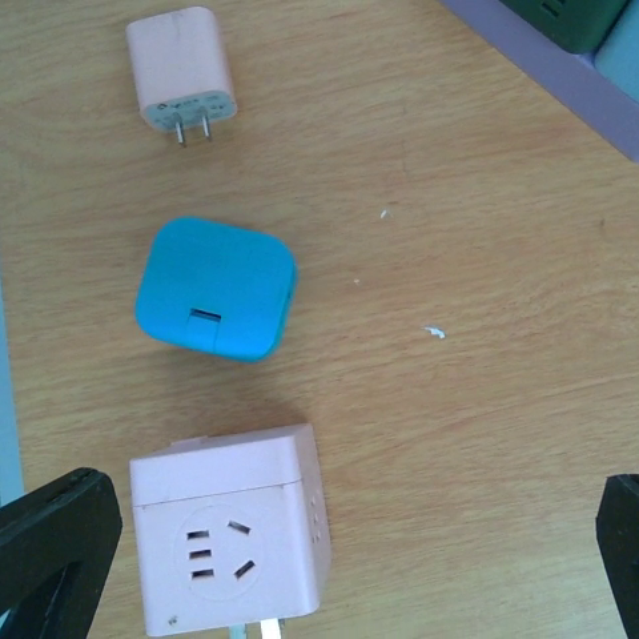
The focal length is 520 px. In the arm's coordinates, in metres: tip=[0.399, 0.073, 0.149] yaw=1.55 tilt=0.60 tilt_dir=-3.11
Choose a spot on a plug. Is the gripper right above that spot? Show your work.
Plug: at (183, 80)
Spot straight below the gripper: (371, 438)
Offset right in the image ≈ -0.084 m
Offset up in the image ≈ 0.156 m
Image right, in the arm's axes = (cos(yaw), sin(yaw)) = (cos(1.55), sin(1.55)) = (0.021, 1.000)
Image up, in the arm's axes = (-sin(yaw), cos(yaw)) = (-1.000, 0.021)
Move = offset right · image right + offset up · image up = -0.084 · (0.021, 1.000) + 0.156 · (-1.000, 0.021) = (-0.158, -0.081) m
New position = tip + move = (0.399, 0.073) + (-0.158, -0.081) = (0.241, -0.008) m
Length of the move = √((-0.158)² + (-0.081)²) = 0.178 m
Lined up (within 0.02 m)? 0.178 ≥ 0.02, so no
